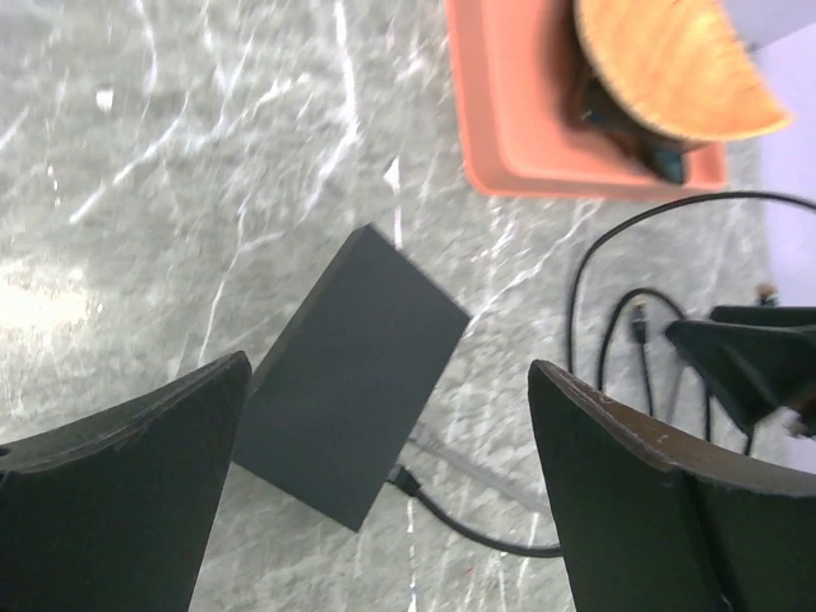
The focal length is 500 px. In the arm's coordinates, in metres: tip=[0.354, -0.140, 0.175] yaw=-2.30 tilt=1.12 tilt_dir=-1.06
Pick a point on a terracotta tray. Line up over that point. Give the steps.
Terracotta tray: at (511, 47)
Where the gripper would land: (238, 371)
Gap right in the image ≈ 0.199 m
Gap up in the image ≈ 0.269 m
Image right, in the arm's axes = (cos(yaw), sin(yaw)) = (cos(-2.30), sin(-2.30)) = (-0.666, -0.746)
Image up, in the arm's axes = (-sin(yaw), cos(yaw)) = (0.746, -0.666)
Move = gap right × image right + gap up × image up = 0.199 × (-0.666, -0.746) + 0.269 × (0.746, -0.666) = (0.068, -0.328) m
Goal = tip + move = (0.354, -0.140) + (0.068, -0.328) = (0.422, -0.468) m
Distance to move = √(0.068² + (-0.328)²) = 0.335 m
Already lined up (within 0.02 m)? 0.335 ≥ 0.02, so no
